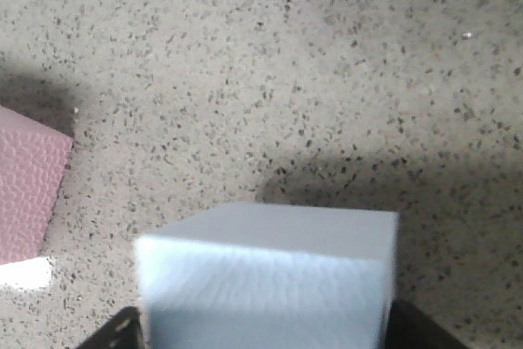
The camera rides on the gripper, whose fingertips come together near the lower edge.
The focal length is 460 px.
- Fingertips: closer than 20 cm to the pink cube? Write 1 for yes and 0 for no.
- 1
